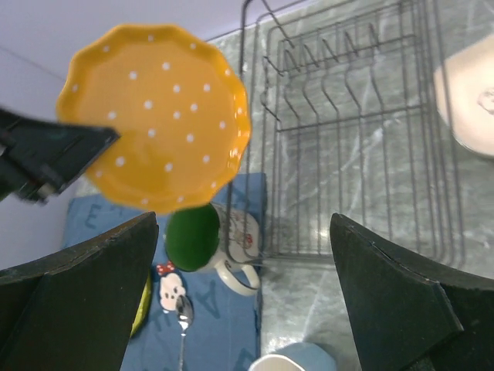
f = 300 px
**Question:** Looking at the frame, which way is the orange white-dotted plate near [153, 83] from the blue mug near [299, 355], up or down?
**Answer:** up

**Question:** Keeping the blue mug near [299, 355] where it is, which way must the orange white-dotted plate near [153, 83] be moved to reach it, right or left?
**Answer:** right

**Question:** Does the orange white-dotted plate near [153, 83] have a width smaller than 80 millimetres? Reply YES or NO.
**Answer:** NO

